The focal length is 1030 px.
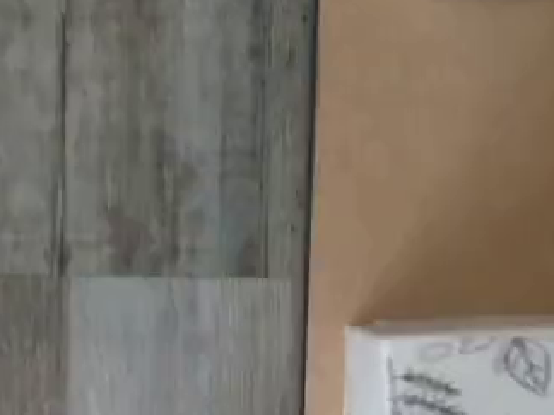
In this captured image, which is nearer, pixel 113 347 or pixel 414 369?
pixel 414 369

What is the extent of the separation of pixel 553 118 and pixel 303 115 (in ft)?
0.378

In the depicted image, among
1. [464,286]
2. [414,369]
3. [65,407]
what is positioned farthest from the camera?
[65,407]

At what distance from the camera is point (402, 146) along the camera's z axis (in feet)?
1.165

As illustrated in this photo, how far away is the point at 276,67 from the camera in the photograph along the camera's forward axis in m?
0.435

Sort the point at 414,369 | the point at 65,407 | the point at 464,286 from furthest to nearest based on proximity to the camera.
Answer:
the point at 65,407
the point at 464,286
the point at 414,369

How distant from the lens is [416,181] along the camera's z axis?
353 mm

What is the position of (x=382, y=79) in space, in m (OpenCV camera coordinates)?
(0.036, -0.044, 0.358)

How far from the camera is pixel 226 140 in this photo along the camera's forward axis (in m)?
0.432

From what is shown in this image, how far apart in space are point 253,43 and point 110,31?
0.061m

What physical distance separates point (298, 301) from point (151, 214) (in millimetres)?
71

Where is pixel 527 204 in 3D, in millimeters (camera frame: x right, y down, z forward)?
(85, -1, 351)

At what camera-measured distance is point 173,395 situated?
0.420m

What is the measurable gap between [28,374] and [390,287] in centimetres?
16.3

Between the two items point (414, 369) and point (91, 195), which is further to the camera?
point (91, 195)

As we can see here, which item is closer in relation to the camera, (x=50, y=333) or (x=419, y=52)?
(x=419, y=52)

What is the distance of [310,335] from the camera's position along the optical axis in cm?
35.1

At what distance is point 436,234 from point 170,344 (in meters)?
0.131

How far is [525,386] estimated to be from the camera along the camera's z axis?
16.5 centimetres

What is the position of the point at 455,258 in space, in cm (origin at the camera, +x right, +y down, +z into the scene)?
(6.1, 1.7, 35.0)

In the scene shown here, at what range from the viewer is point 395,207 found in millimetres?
353

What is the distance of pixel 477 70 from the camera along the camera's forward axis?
357 millimetres
